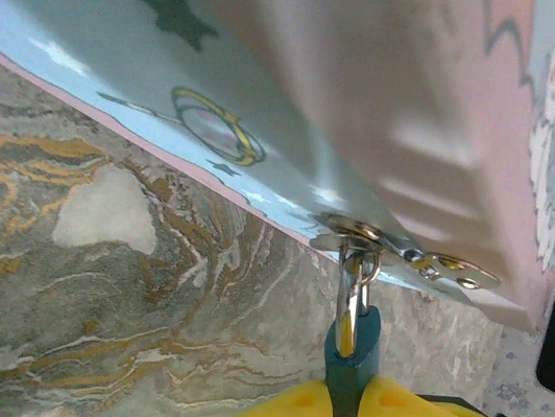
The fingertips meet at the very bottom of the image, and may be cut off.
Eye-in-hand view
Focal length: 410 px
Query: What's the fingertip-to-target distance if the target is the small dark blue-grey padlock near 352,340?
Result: 1.8 cm.
